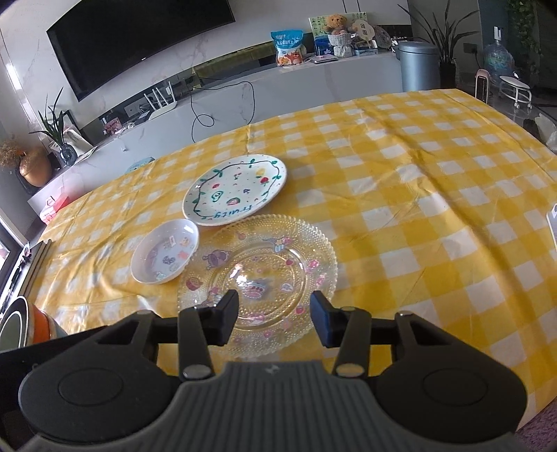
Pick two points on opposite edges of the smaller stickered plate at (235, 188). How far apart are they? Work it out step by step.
True span ≈ 15.1 cm
Edge pixels: (184, 214), (284, 164)
Span in the image = sqrt((284 - 184)^2 + (214 - 164)^2) = 112 px
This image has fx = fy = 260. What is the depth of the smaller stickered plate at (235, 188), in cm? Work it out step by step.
Depth = focal length * true span / span in the image = 260 * 15.1 / 112 = 35.1 cm
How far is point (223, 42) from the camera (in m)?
1.337
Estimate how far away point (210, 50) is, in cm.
136.6
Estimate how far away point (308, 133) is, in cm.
43.0
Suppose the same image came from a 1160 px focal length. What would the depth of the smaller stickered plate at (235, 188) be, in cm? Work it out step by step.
Depth = focal length * true span / span in the image = 1160 * 15.1 / 112 = 156.4 cm
